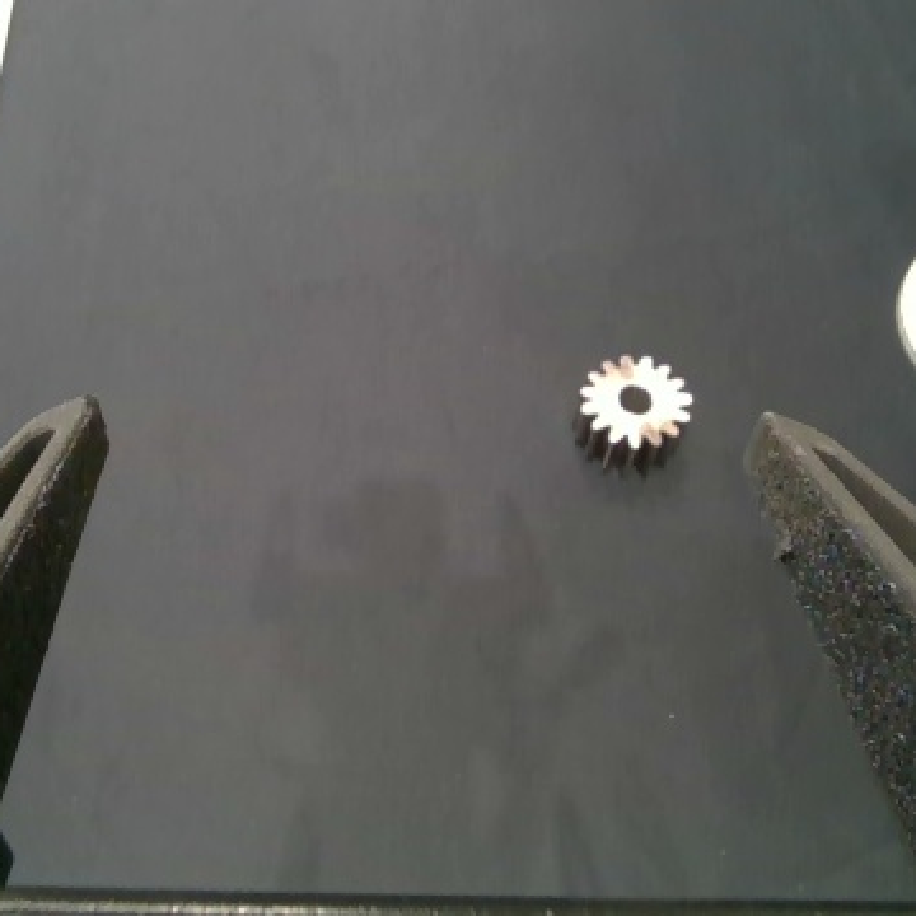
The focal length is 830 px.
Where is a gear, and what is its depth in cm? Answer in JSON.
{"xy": [632, 408], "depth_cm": 39.8}
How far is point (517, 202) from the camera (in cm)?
49.4
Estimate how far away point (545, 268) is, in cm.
46.8
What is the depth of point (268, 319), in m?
0.469
